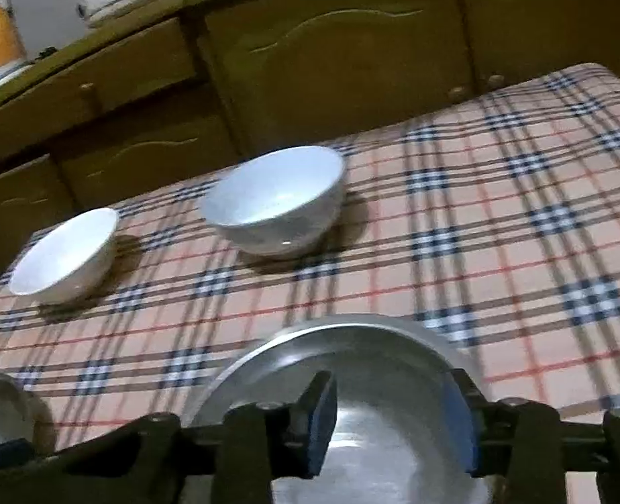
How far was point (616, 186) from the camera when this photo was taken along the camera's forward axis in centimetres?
36.8

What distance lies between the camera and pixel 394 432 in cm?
27.0

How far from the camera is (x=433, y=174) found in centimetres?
47.1

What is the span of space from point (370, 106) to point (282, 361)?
50.7 centimetres

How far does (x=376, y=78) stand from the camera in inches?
27.54

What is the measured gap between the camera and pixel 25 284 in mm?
514

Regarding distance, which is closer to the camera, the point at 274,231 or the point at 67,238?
the point at 274,231

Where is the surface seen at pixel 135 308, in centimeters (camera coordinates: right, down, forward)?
(-17.5, 5.4, 47.5)

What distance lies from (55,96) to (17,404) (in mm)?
590

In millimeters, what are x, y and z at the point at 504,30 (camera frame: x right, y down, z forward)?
(274, -329, 642)

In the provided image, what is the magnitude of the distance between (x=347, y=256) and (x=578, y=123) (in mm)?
282

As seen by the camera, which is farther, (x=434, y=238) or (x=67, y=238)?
(x=67, y=238)

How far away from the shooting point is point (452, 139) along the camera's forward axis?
20.00 inches

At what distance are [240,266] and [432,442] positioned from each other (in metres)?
0.262

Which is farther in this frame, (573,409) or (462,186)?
(462,186)

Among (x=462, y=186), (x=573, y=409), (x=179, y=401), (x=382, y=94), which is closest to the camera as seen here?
(x=573, y=409)

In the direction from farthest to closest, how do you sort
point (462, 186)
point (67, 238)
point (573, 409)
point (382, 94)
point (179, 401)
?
point (382, 94) > point (67, 238) > point (462, 186) > point (179, 401) > point (573, 409)

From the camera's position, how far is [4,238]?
3.334 feet

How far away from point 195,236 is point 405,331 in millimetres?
309

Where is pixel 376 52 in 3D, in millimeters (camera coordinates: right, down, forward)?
(89, -287, 678)

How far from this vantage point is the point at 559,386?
25.6 cm

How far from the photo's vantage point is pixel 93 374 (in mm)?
418

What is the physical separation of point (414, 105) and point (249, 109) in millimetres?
251
